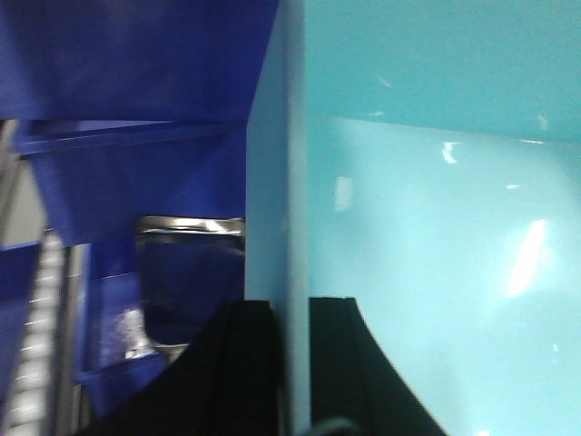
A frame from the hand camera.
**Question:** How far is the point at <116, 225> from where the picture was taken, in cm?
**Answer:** 59.5 centimetres.

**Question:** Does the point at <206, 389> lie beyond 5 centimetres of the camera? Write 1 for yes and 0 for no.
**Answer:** 1

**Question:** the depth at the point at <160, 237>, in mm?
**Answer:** 595 millimetres.

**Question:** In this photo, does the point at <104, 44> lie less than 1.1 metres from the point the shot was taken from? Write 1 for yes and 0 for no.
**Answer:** 1

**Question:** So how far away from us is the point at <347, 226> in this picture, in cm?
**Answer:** 21.9 centimetres.

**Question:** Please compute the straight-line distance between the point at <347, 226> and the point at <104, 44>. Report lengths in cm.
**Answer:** 34.4 centimetres.

